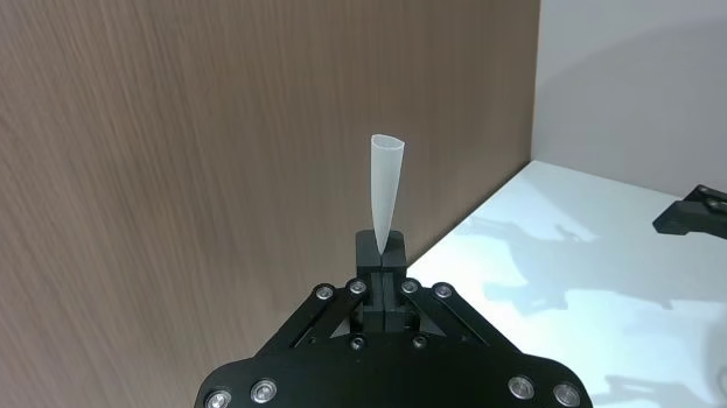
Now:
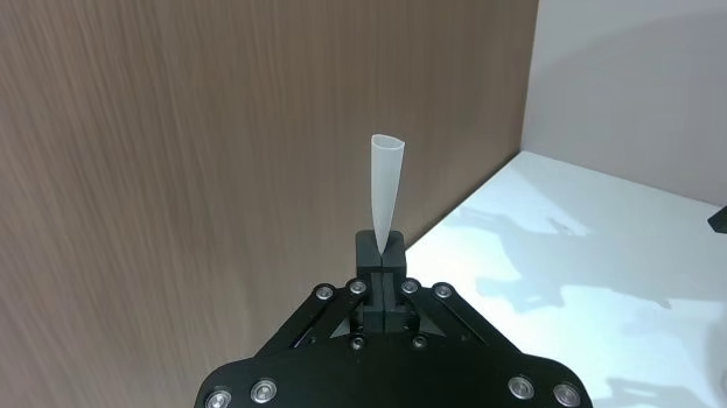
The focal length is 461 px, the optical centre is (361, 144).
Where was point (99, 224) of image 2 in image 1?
[138, 238]
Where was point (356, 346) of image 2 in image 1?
on the gripper
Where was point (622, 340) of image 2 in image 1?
[623, 340]
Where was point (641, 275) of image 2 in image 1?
[644, 278]
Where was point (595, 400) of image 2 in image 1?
[594, 398]
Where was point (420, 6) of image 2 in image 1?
[419, 32]
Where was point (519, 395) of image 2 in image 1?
on the gripper
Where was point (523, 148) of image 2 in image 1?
[533, 158]
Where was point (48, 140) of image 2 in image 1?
[96, 169]
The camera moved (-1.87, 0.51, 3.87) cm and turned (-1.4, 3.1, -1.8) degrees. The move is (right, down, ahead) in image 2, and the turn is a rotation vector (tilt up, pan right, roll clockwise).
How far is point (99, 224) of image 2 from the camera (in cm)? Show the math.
Same point in image 1: (138, 238)
Lens distortion: small
Without the rotation = (138, 238) rotated by (1.4, -3.1, 1.8) degrees = (105, 221)
Disparity in x = 105 - 99 = 6 px, too small to triangulate
Depth by eye ≈ 26.4 cm
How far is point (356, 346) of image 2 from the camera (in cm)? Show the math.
Same point in image 1: it moves with the camera, so can't triangulate
Depth by eye ≈ 13.8 cm
